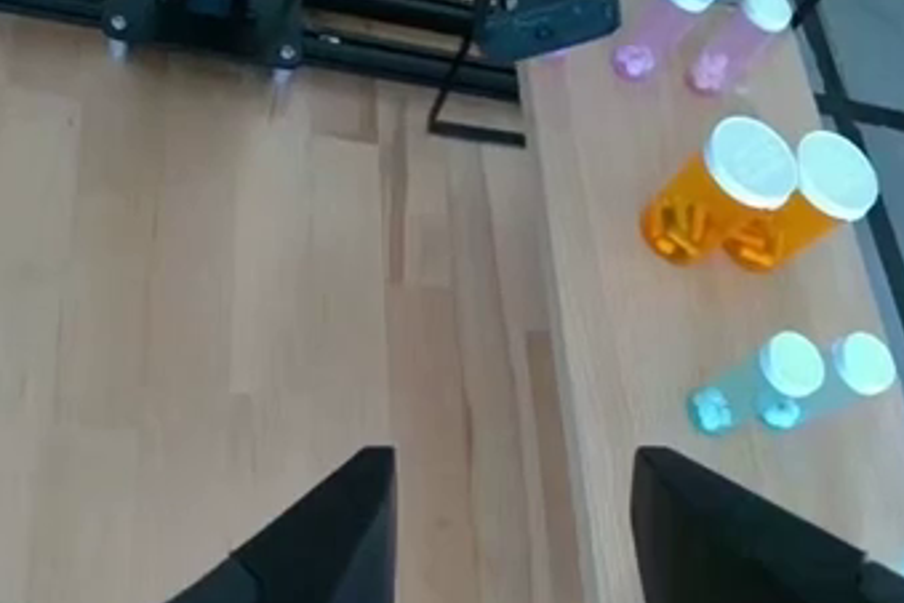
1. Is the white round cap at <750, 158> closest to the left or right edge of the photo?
right
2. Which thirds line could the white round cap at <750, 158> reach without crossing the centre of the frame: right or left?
right
